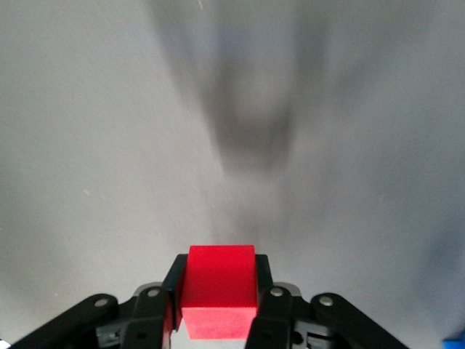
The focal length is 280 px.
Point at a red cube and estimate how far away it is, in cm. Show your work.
Location: (219, 291)
Endpoints: (179, 292), (258, 292)
Span in the image = 258 − 179 = 79 px
Physical span ≈ 3.5 cm
Depth = focal length × physical span / span in the image = 280 × 3.5 / 79 = 12.4 cm
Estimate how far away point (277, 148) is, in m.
0.185
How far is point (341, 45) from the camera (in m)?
0.146
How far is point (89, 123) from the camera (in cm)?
17.9
